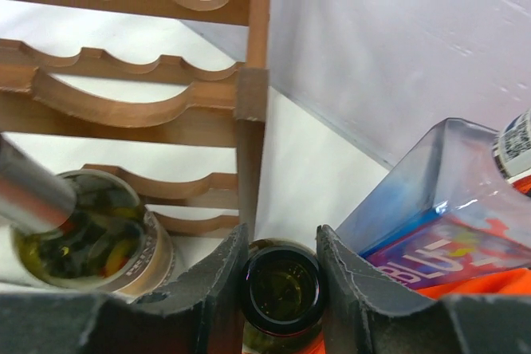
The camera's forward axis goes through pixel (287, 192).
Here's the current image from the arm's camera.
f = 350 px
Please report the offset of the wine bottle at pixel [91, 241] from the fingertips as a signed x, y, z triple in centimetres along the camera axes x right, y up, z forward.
(-10.8, -1.0, 4.2)
